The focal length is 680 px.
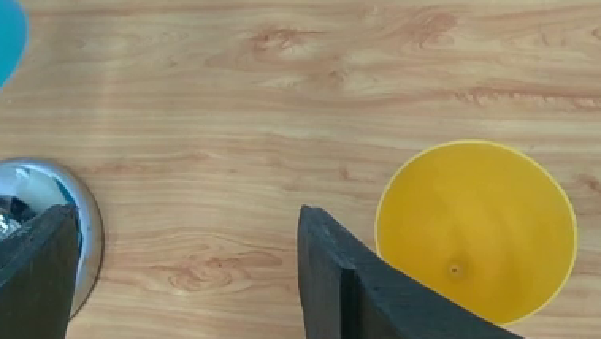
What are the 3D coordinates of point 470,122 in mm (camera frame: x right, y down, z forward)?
(116, -33, 495)

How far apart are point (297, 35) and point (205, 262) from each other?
0.624ft

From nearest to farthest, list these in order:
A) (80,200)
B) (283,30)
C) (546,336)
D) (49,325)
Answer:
(49,325), (546,336), (80,200), (283,30)

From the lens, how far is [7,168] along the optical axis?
1.689 ft

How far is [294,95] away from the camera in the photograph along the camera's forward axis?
521 millimetres

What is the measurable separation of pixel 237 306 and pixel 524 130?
0.757 ft

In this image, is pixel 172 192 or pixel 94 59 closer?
pixel 172 192

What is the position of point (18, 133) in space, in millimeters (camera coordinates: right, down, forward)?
(-238, -30, 548)

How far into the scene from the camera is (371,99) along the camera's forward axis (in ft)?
1.677

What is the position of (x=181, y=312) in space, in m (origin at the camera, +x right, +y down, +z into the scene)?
(-0.085, 0.101, 0.481)

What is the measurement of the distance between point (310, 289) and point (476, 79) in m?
0.404

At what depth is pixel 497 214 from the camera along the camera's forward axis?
14.32 inches

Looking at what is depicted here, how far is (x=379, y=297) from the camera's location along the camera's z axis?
0.095 m

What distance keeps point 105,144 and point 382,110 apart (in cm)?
21.8

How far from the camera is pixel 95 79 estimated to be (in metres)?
0.553

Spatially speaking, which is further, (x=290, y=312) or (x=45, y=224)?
(x=290, y=312)

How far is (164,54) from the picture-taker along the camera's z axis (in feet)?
1.805

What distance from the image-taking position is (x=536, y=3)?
0.516 m

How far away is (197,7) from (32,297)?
1.579ft

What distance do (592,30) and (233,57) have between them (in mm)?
260

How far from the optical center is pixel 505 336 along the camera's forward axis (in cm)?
8.4

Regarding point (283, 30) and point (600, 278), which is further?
point (283, 30)

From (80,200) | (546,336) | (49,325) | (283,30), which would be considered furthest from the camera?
(283,30)
